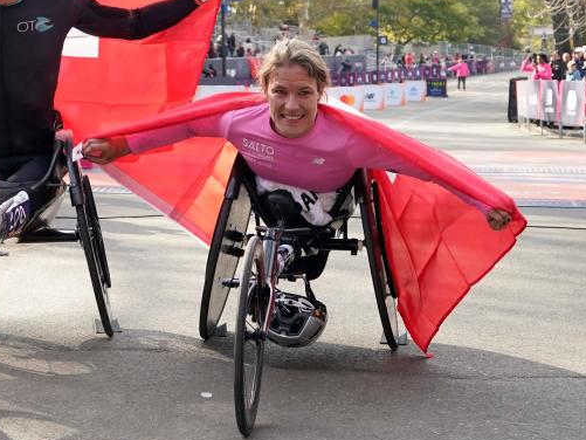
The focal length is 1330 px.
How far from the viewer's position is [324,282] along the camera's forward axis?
8321 millimetres

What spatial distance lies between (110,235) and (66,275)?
1.98m

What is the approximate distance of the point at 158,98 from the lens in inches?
292

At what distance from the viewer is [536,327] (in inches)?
282

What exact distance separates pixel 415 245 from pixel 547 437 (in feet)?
4.69

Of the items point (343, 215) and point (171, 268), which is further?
point (171, 268)

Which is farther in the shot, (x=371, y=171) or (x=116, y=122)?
(x=116, y=122)

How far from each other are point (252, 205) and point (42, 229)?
0.99 meters

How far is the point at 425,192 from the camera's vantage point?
632 centimetres

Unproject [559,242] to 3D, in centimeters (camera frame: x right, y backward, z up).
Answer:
(204, -1036, -17)

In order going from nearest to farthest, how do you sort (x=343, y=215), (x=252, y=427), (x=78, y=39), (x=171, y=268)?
(x=252, y=427) → (x=343, y=215) → (x=78, y=39) → (x=171, y=268)

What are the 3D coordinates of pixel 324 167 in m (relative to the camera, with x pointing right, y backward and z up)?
(0.13, -5.72, 0.22)

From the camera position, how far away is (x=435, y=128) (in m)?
30.2

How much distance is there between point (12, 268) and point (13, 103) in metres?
2.63

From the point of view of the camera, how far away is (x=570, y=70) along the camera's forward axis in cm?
3169

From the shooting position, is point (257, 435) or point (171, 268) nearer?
point (257, 435)

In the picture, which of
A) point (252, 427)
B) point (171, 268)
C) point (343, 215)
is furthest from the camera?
point (171, 268)

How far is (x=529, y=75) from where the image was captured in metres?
39.2

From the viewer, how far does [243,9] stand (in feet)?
228

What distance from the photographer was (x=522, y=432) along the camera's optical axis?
5164 mm

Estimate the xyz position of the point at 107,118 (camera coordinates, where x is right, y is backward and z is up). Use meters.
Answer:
(-1.04, -7.39, 0.57)

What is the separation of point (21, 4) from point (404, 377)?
243 cm

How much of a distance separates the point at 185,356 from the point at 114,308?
1.20 metres
